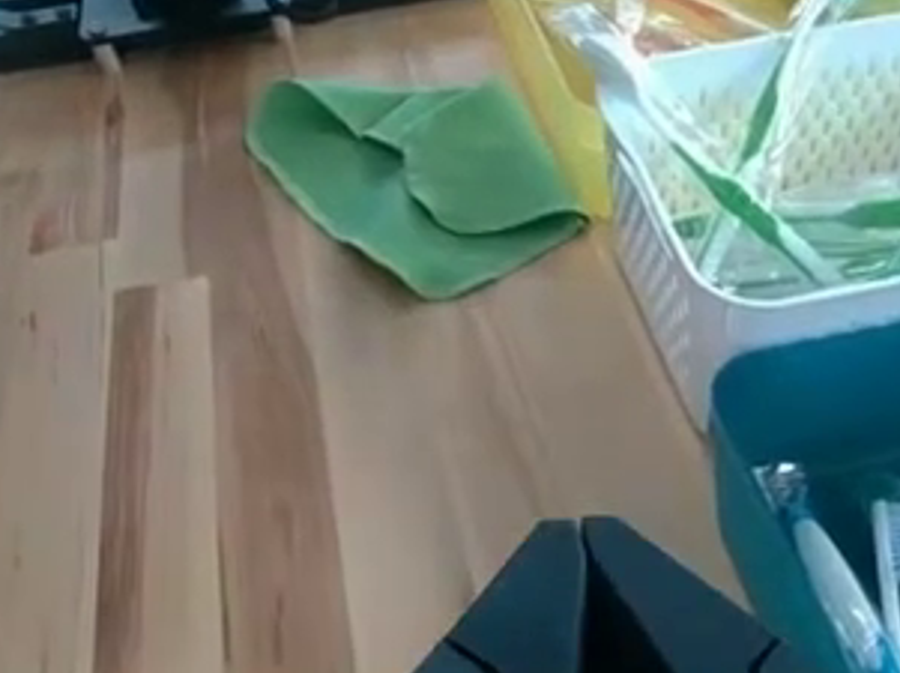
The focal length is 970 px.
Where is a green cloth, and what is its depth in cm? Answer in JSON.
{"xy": [417, 171], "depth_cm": 47.8}
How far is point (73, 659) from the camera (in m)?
0.329
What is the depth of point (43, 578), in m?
0.351
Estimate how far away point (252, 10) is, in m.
0.577
